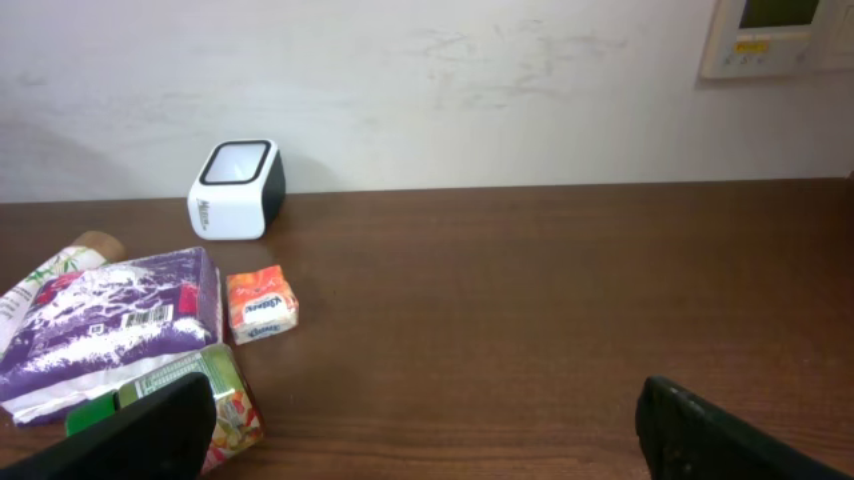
**Question:** Ignoring left-right and up-down, how far ahead of the fingers along the tool axis is the orange pack near x=262, y=299? Roughly is fine.
**Answer:** About 24 cm

**Question:** How far do I shift left or right to line up with the orange pack near x=262, y=299? Roughly is fine.
**Answer:** Left: 14 cm

